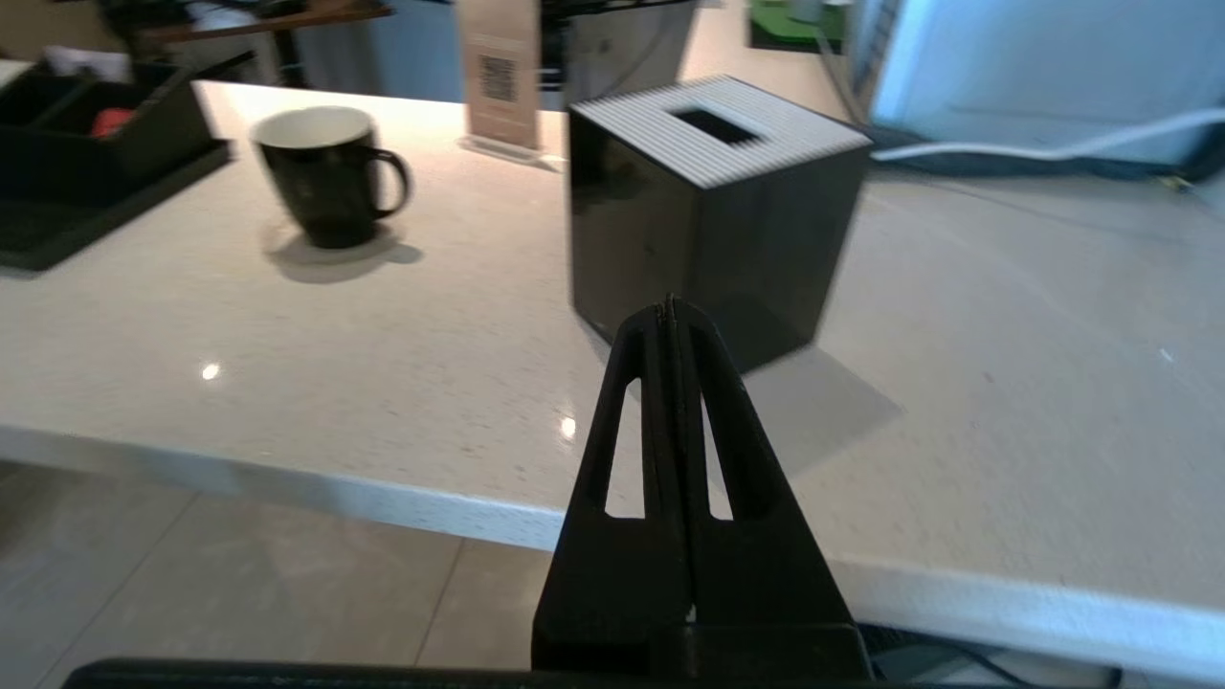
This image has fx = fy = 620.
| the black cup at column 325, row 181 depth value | 47.0 cm |
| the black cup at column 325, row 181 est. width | 8.7 cm |
